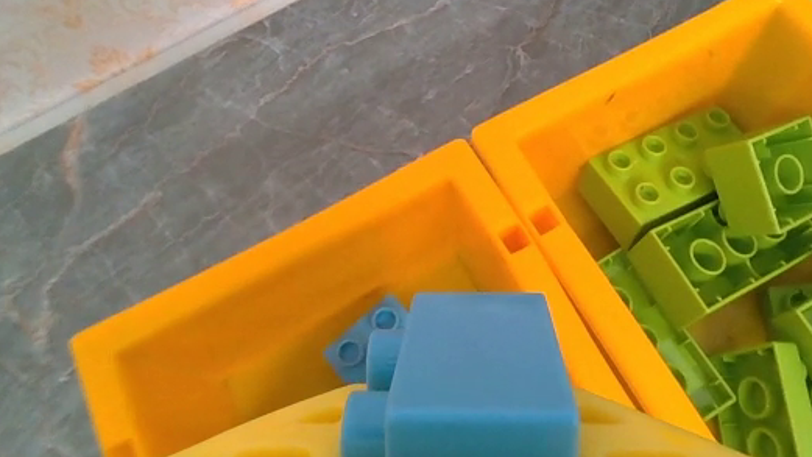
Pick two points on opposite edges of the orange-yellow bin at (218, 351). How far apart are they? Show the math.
Physical size: about 12.8 cm
Opposite edges: (72, 341), (550, 271)
Size in pixels = sqrt((550 - 72)^2 + (341 - 271)^2) = 483 px
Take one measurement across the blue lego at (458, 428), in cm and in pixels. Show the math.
Physical size: about 2.6 cm
Opposite edges: (343, 428), (578, 428)
Size in pixels = 578 - 343 = 235 px
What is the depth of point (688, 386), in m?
0.21
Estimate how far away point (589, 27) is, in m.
0.29
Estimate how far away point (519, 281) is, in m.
0.16
